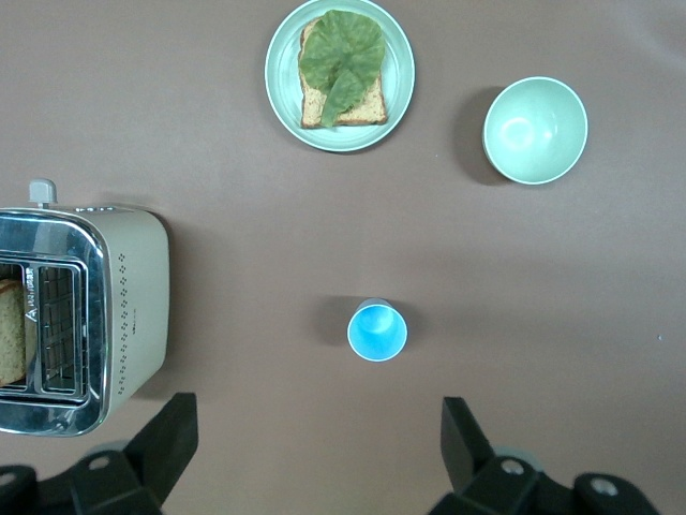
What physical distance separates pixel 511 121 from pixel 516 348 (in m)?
0.333

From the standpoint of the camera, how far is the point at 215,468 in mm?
659

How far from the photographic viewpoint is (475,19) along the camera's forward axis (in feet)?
1.849

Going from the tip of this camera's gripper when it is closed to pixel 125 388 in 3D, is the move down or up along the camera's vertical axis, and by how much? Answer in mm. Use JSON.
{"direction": "down", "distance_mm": 92}

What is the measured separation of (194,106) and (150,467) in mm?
559

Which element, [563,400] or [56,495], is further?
[563,400]

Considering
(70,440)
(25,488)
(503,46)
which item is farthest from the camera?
(70,440)

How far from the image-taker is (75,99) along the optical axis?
574mm

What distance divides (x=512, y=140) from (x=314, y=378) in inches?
17.77

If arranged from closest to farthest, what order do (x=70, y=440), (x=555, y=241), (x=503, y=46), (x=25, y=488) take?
(x=25, y=488)
(x=503, y=46)
(x=555, y=241)
(x=70, y=440)

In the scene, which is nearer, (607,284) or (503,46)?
(503,46)

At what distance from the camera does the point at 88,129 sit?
58.0cm

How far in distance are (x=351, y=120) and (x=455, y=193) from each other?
0.592 feet

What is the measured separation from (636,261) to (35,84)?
2.945 ft

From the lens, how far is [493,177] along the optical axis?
0.595 m

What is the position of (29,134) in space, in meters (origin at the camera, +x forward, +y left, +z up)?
(0.580, 0.447, 0.180)

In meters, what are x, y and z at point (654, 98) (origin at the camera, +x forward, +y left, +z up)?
(0.581, -0.434, 0.231)

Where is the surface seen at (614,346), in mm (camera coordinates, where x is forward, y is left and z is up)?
(634, -413, -129)

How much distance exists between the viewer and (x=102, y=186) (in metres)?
0.592

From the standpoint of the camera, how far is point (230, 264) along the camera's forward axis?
2.005 feet

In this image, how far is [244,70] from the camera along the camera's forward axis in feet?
1.872

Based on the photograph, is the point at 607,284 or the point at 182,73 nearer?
the point at 182,73

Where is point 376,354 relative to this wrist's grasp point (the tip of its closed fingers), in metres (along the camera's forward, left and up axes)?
(0.395, -0.051, -0.062)

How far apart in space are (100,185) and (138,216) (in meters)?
0.103

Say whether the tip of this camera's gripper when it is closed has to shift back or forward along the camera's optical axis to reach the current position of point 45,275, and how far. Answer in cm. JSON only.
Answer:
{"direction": "forward", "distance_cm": 28.1}

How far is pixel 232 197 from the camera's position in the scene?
23.49 inches

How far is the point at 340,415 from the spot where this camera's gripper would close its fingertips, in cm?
51.5
